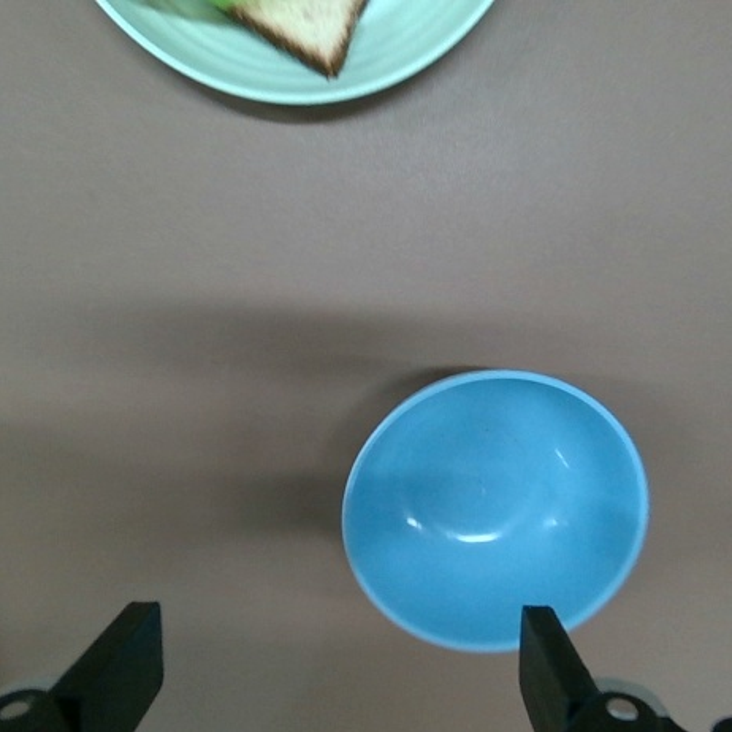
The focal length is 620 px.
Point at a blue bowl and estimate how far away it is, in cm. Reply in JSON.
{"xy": [498, 490], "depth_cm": 31.6}
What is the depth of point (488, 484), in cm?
31.5
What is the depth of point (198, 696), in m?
0.353
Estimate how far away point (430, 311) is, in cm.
30.1
